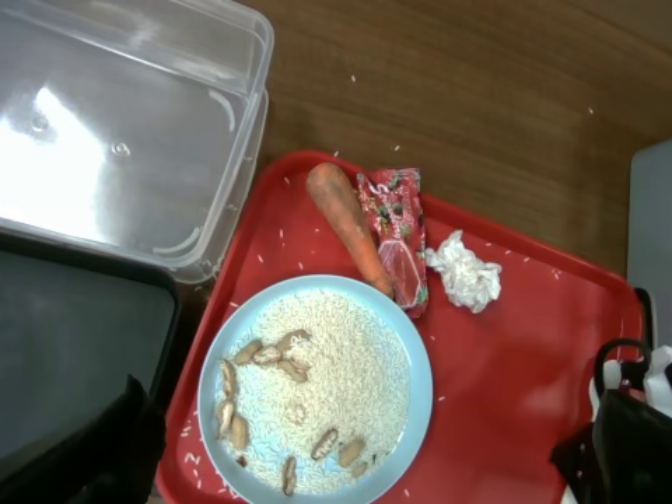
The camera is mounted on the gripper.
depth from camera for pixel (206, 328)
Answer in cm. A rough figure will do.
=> 35 cm
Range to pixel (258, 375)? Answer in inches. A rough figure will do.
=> 14 in
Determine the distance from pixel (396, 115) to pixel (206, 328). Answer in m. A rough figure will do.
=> 0.26 m
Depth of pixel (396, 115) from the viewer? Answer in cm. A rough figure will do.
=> 44 cm
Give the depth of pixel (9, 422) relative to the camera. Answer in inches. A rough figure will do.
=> 13 in
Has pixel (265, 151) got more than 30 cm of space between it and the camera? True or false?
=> True
